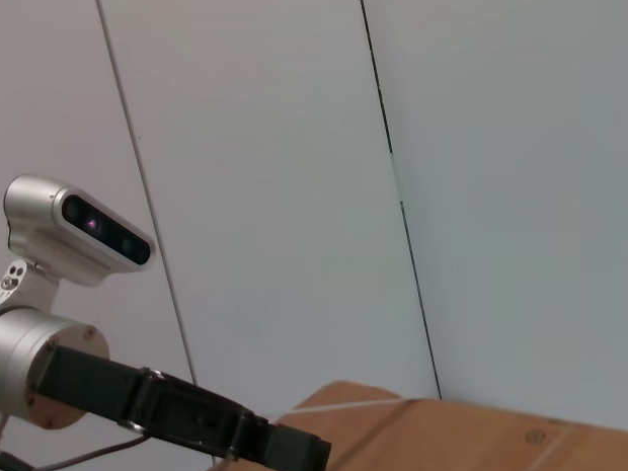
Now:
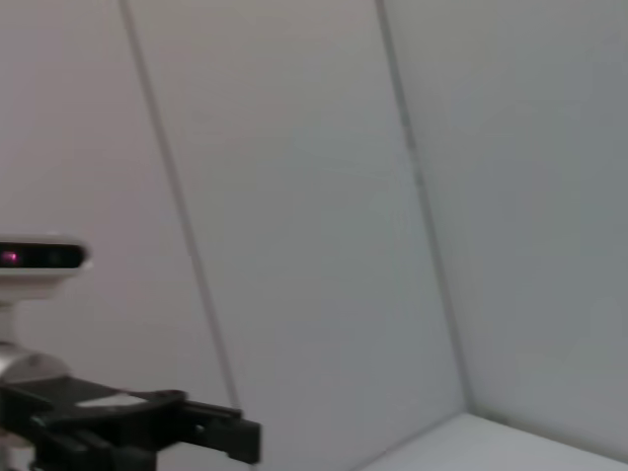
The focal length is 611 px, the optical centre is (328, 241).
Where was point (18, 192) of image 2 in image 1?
out of view
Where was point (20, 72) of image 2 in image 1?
out of view
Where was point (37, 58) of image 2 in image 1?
out of view
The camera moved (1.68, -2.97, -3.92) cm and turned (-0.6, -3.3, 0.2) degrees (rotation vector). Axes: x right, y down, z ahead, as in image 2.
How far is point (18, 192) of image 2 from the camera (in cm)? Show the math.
Match in image 1: out of view, so can't triangulate
Depth ≈ 65.0 cm
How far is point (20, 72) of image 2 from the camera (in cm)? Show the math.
Match in image 1: out of view, so can't triangulate
Depth ≈ 65.2 cm
